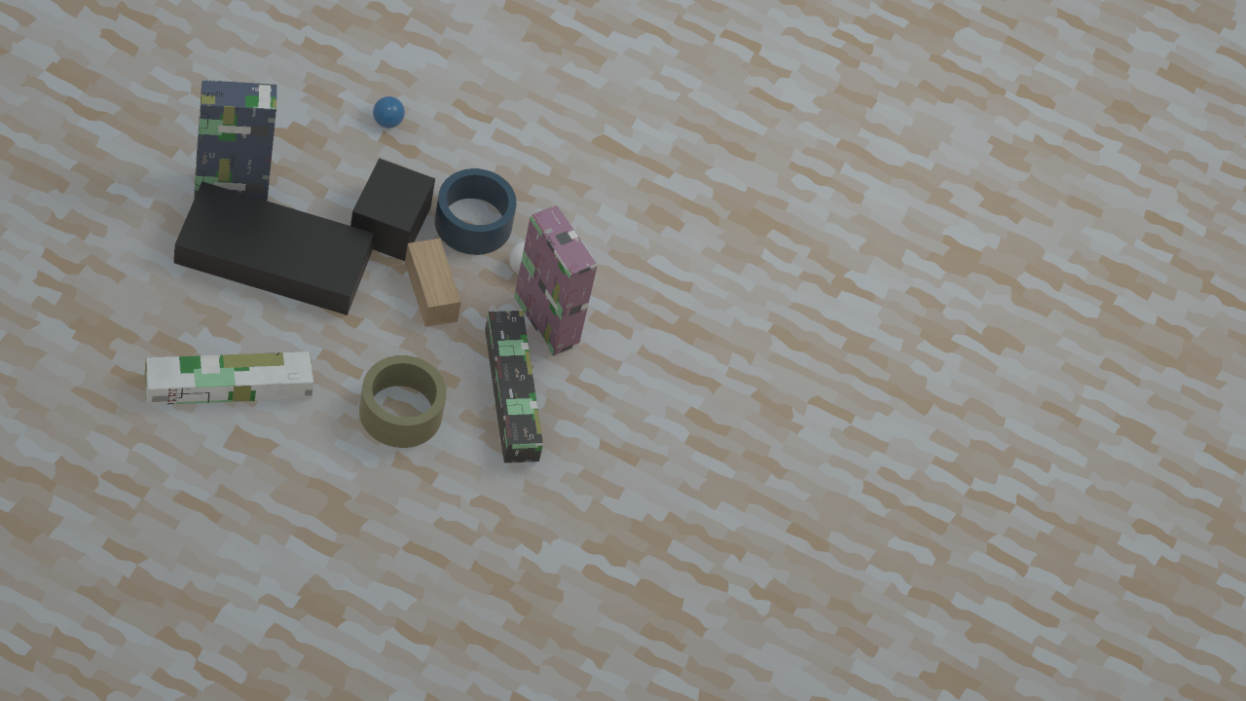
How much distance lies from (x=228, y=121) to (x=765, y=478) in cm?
76.3

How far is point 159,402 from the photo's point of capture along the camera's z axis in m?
4.263

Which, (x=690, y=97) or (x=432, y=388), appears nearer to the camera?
(x=432, y=388)

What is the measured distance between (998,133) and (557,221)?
691 millimetres

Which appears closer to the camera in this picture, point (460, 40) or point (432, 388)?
point (432, 388)

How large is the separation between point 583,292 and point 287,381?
362 mm

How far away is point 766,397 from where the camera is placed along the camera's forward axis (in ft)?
14.417

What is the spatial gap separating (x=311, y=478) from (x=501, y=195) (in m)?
0.461

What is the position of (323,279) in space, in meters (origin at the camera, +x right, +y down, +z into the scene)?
(-0.356, -0.084, 4.352)

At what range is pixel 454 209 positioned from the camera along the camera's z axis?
448.8 cm

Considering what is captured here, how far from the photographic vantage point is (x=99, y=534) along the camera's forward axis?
4158 millimetres

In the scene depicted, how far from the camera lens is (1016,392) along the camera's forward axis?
14.600 ft

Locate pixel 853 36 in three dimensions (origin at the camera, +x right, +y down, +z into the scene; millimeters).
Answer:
(298, -407, 4736)

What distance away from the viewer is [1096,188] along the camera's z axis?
15.253 feet

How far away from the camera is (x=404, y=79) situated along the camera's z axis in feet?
15.066

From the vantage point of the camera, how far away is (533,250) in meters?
4.318
